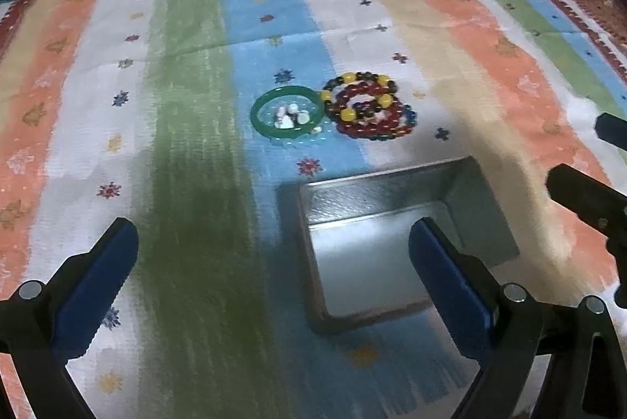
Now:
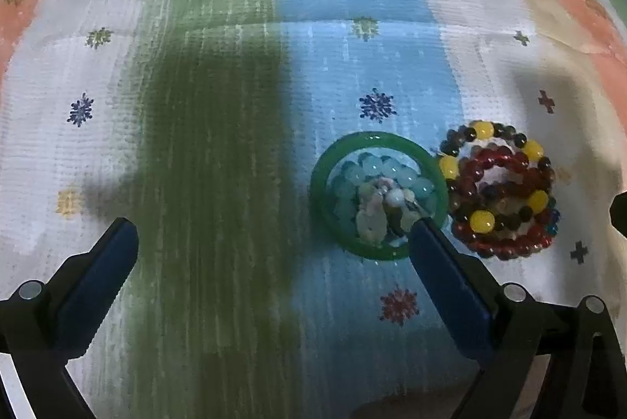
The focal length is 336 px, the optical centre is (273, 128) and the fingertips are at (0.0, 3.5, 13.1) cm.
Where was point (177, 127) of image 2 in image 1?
[178, 98]
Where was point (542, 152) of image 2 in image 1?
[388, 79]
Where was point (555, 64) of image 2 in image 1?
[410, 37]
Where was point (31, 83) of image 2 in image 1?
[81, 91]
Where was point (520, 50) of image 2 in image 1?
[379, 35]
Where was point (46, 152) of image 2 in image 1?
[97, 122]
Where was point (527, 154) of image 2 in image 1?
[379, 82]
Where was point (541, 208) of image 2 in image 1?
[388, 103]
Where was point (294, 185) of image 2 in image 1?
[241, 115]
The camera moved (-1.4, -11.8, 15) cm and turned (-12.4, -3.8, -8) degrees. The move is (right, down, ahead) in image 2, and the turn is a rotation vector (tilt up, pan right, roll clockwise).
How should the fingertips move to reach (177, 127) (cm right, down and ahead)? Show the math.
Same point in image 1: (178, 98)
Lens distortion: small
With the camera's turn undone = (178, 98) rotated by (12.4, 3.8, 8) degrees = (208, 11)
Shift in y = 11 - 127 = -116 px
Pixels from centre = 11 - 128 = -117 px
Depth = (focal length * move down - pixels from centre * move ahead) / shift = (336 * (-11.8) - (-117) * 15) / (-116) = (-3964.8 - (-1755)) / (-116) = -2209.8 / (-116) = 19.1 cm
Right of the camera ≈ -5.6 cm
Down from the camera ≈ -0.1 cm
From the fingertips = (right, down, depth) - fingertips = (-5.6, -0.1, 19.1) - (0.0, 3.5, 13.1) = (-5.6, -3.6, 6.0) cm
If I closed now, would that point be between the fingertips? no
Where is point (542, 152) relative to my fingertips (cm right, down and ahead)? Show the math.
Same point in image 1: (388, 79)
Lens distortion: too large to triangulate
Estimated depth ≈ 16.1 cm
Right of the camera ≈ 17.0 cm
Down from the camera ≈ 1.5 cm
From the fingertips = (right, down, depth) - fingertips = (17.0, 1.5, 16.1) - (0.0, 3.5, 13.1) = (17.0, -2.0, 3.0) cm
If I closed now, would that point be between the fingertips? no
